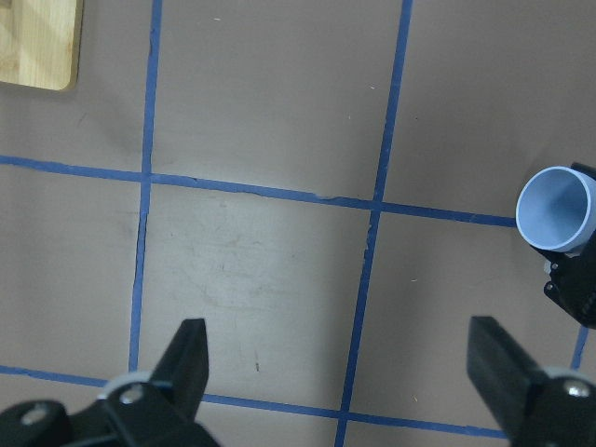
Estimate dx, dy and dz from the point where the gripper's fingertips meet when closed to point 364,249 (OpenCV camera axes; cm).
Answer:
(5.1, -1.0, 29.9)

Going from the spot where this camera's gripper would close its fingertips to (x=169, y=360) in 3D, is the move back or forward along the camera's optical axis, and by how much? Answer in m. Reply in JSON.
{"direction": "back", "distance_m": 0.042}

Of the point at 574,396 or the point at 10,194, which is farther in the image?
the point at 10,194

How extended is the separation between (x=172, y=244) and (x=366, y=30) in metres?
0.293

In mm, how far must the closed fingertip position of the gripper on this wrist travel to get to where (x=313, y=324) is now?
322

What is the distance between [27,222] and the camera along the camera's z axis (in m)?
0.463

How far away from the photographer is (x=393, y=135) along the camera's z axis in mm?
439

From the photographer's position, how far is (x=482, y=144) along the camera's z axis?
43.9 cm

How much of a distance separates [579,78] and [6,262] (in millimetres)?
622

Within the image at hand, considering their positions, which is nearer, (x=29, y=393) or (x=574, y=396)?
(x=574, y=396)

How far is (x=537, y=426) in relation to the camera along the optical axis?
8.2 centimetres

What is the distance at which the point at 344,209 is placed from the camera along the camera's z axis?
452mm

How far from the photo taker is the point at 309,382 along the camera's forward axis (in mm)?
484

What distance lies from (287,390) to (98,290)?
23.5cm

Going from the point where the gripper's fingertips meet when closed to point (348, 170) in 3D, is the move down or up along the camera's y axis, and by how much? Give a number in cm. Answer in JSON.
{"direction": "up", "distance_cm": 9.1}

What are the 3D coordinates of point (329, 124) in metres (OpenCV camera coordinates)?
(0.024, -0.098, 0.439)

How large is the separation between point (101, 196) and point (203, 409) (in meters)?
0.261

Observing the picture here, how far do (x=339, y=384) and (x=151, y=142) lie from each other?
0.328 metres

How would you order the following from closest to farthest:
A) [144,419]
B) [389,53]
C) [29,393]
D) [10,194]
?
1. [144,419]
2. [389,53]
3. [10,194]
4. [29,393]

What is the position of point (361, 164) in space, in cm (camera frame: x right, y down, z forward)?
(5.7, -5.9, 44.5)

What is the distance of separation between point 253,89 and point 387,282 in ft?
0.796

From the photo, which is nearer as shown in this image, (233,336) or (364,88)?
(364,88)

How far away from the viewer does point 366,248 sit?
1.503ft

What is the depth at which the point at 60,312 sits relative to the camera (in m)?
0.478

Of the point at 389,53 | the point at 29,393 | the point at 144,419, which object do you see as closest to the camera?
the point at 144,419

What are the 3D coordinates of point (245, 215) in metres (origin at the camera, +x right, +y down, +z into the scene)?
(-0.063, -0.007, 0.456)

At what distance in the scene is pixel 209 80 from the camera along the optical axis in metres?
0.436
